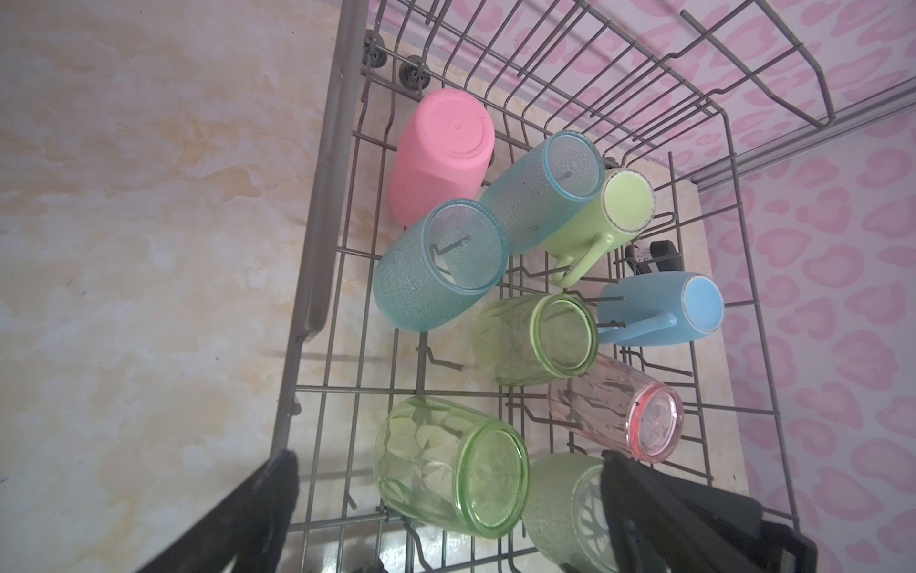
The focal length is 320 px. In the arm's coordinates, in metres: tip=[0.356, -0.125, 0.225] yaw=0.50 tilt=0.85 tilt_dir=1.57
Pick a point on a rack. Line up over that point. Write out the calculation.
Rack: pixel (364, 365)
Where the gripper would land: (322, 409)
Offset right in the picture ≈ 0.033 m
Offset up in the picture ≈ 0.035 m
Picture right, in the arm's axes = (cos(yaw), sin(yaw)) = (cos(0.50), sin(0.50)) = (0.878, 0.479)
Picture up, in the arm's axes = (-sin(yaw), cos(yaw)) = (-0.479, 0.878)
Move = offset right × picture right + offset up × picture up = 0.033 × (0.878, 0.479) + 0.035 × (-0.479, 0.878) = (0.012, 0.047) m
Target = tip + move = (0.356, -0.125) + (0.012, 0.047) = (0.368, -0.078) m
Distance to move = √(0.012² + 0.047²) = 0.049 m
Lined up before the move (within 0.02 m)? 0.049 ≥ 0.02, so no
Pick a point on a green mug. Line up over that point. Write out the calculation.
Green mug: pixel (615, 216)
Where the gripper would land: (322, 409)
Offset right in the picture ≈ 0.217 m
Offset up in the picture ≈ 0.157 m
Picture right, in the arm's axes = (cos(yaw), sin(yaw)) = (cos(0.50), sin(0.50)) = (0.878, 0.479)
Picture up, in the arm's axes = (-sin(yaw), cos(yaw)) = (-0.479, 0.878)
Move = offset right × picture right + offset up × picture up = 0.217 × (0.878, 0.479) + 0.157 × (-0.479, 0.878) = (0.115, 0.242) m
Target = tip + move = (0.356, -0.125) + (0.115, 0.242) = (0.471, 0.117) m
Distance to move = √(0.115² + 0.242²) = 0.268 m
Lined up before the move (within 0.02 m)? 0.268 ≥ 0.02, so no
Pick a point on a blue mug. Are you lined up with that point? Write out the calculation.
Blue mug: pixel (669, 309)
Where the gripper would land: (322, 409)
Offset right in the picture ≈ 0.300 m
Offset up in the picture ≈ 0.084 m
Picture right, in the arm's axes = (cos(yaw), sin(yaw)) = (cos(0.50), sin(0.50)) = (0.878, 0.479)
Picture up, in the arm's axes = (-sin(yaw), cos(yaw)) = (-0.479, 0.878)
Move = offset right × picture right + offset up × picture up = 0.300 × (0.878, 0.479) + 0.084 × (-0.479, 0.878) = (0.223, 0.217) m
Target = tip + move = (0.356, -0.125) + (0.223, 0.217) = (0.579, 0.092) m
Distance to move = √(0.223² + 0.217²) = 0.311 m
Lined up (within 0.02 m)? 0.311 ≥ 0.02, so no
